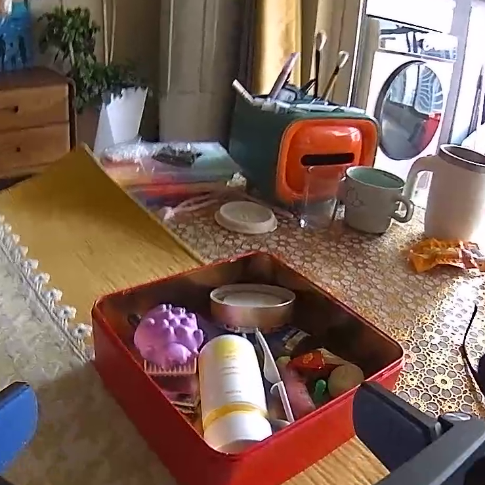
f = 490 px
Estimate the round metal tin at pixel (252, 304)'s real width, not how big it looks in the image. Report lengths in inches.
Best guess: 2.8 inches.
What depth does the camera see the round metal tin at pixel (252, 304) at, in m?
About 0.420 meters from the camera.
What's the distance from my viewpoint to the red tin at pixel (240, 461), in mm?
Depth: 261 millimeters.
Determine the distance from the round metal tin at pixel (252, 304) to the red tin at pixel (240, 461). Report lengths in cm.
About 17.8 centimeters apart.
